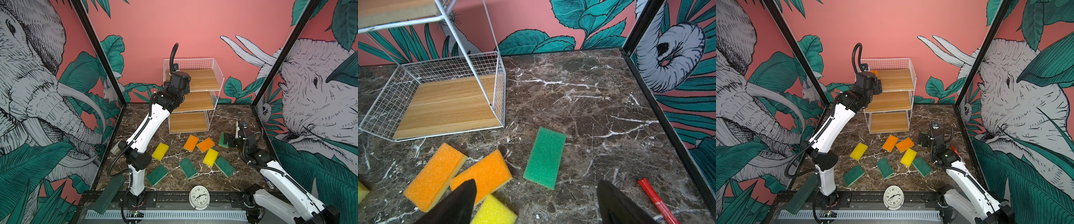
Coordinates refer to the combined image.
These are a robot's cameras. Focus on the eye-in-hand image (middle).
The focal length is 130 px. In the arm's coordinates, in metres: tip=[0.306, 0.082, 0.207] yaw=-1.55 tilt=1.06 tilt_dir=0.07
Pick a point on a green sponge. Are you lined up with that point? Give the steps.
Green sponge: pixel (545, 158)
Spot straight below the gripper: (541, 199)
Error right in the image ≈ 0.009 m
Error up in the image ≈ 0.072 m
Image right, in the arm's axes = (cos(yaw), sin(yaw)) = (cos(-1.55), sin(-1.55)) = (0.021, -1.000)
Image up, in the arm's axes = (-sin(yaw), cos(yaw)) = (1.000, 0.021)
Move = error right × image right + error up × image up = 0.009 × (0.021, -1.000) + 0.072 × (1.000, 0.021) = (0.072, -0.007) m
Goal = tip + move = (0.306, 0.082) + (0.072, -0.007) = (0.378, 0.075) m
Distance to move = √(0.072² + (-0.007)²) = 0.072 m
Lined up (within 0.02 m)? 0.072 ≥ 0.02, so no
